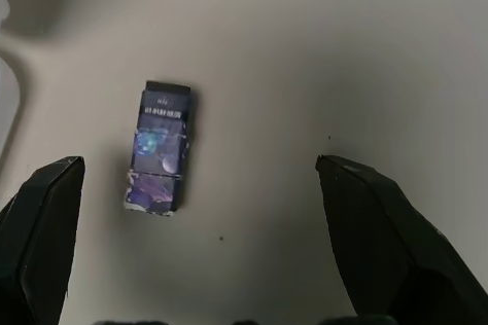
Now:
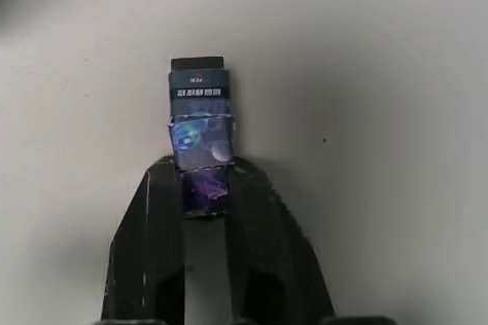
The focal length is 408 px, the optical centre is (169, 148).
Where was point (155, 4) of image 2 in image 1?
[187, 14]
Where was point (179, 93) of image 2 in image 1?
moved
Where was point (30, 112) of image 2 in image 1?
[85, 110]
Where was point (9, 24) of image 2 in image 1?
[64, 36]
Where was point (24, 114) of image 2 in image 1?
[79, 112]
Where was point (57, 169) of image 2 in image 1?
[108, 156]
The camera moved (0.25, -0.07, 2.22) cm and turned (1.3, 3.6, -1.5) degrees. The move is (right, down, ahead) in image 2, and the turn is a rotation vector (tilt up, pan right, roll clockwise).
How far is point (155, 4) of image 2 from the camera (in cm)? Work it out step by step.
Match in image 1: (187, 14)
Lens distortion: small
Corrected for the turn = (187, 14) rotated by (-1.3, -3.6, 1.5) degrees = (165, 24)
Shift in y = 24 - 4 = 20 px
Pixels from centre = 24 - 148 = -124 px
Depth = (focal length * move down - pixels from centre * move ahead) / shift = (408 * (-0.07) - (-124) * 2.22) / 20 = (-28.56 - (-275.28)) / 20 = 246.72 / 20 = 12.3 cm
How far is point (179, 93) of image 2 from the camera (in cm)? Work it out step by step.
Match in image 1: it moved, so can't triangulate
Estimated depth: about 10.9 cm
